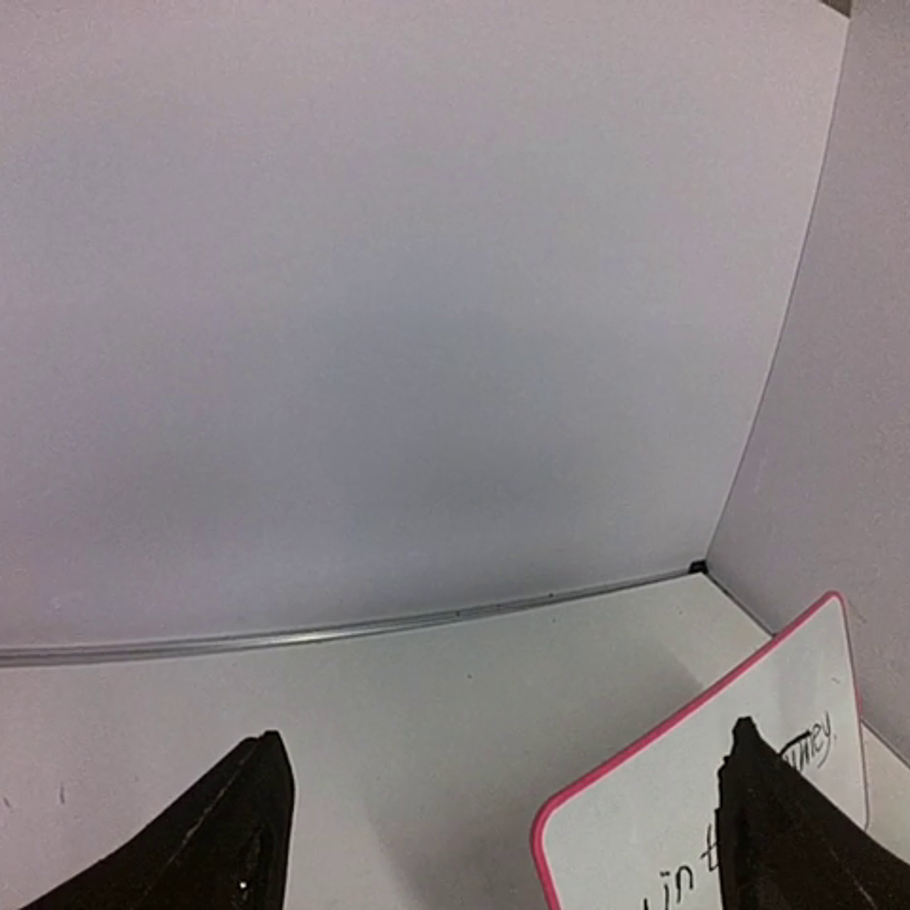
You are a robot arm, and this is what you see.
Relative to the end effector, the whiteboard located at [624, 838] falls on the right.
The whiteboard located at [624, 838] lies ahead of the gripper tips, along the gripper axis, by 148 mm.
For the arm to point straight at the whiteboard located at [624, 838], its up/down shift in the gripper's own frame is 289 mm down.
